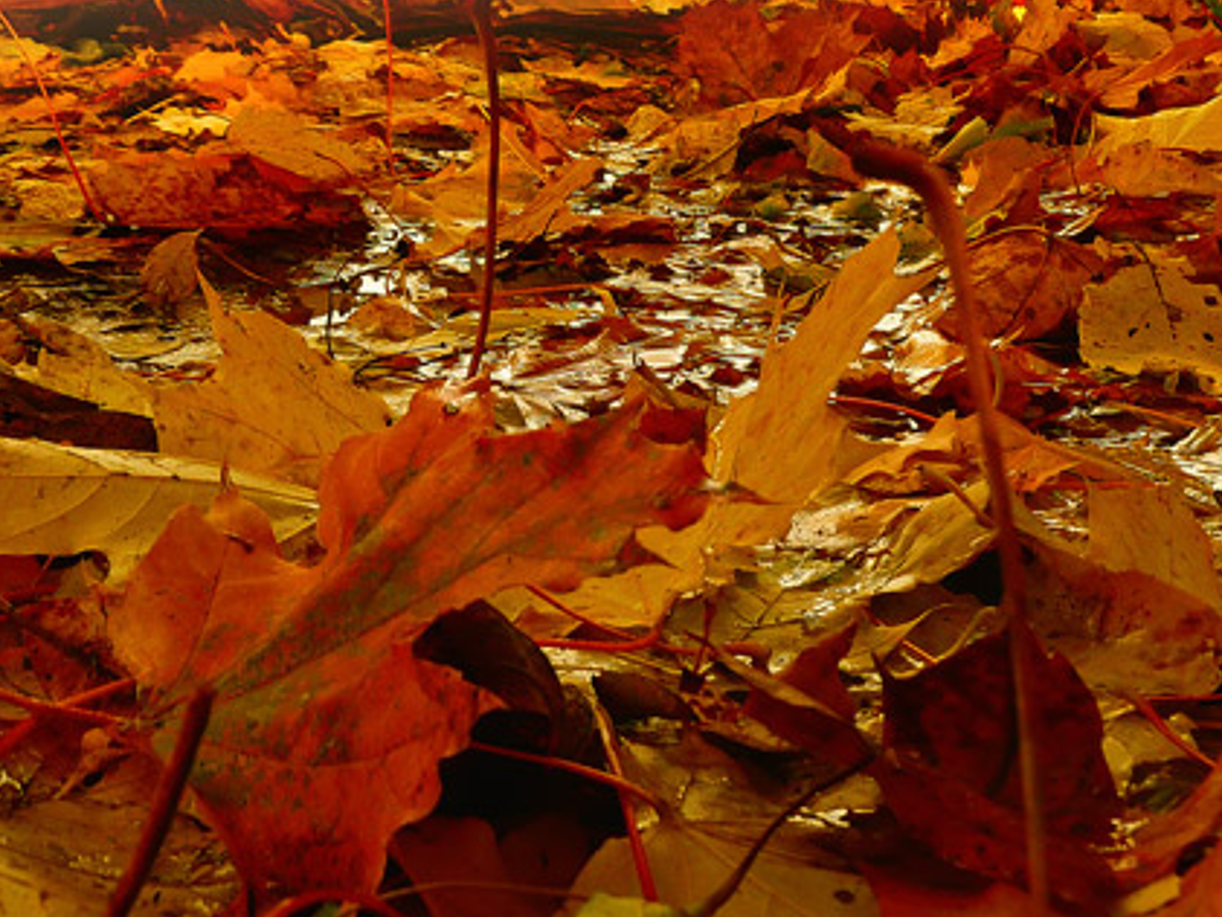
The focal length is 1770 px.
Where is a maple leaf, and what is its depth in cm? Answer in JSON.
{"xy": [367, 610], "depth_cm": 25.2}
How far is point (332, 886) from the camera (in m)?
0.24
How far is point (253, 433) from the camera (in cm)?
37.3
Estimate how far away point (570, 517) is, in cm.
24.9
